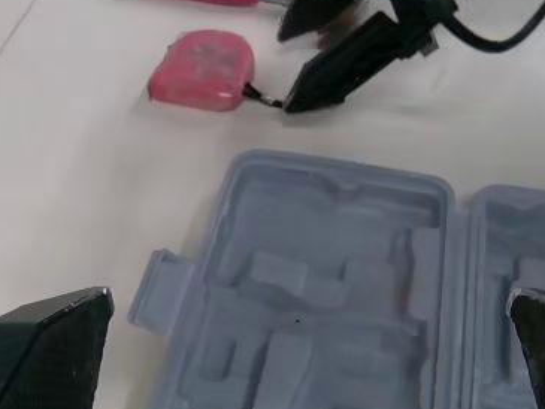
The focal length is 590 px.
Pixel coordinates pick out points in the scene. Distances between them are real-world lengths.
distance from the spot at pixel (450, 336) to the spot at pixel (268, 123)?
Answer: 17.4cm
I'm trying to tell which is farther from the camera, the spot at pixel (393, 121) or the spot at pixel (450, 336).
Answer: the spot at pixel (393, 121)
Depth to the spot at pixel (67, 253), please.
Answer: 30.9cm
How far is the spot at pixel (185, 69) from where the picture was taken?
Answer: 38.2cm
Could you tell me how far apart the spot at pixel (393, 121) and the spot at pixel (348, 135) really are?
Answer: 3.0cm
How far do you reckon the spot at pixel (185, 69) is from the spot at pixel (226, 69)?
Answer: 2.6cm
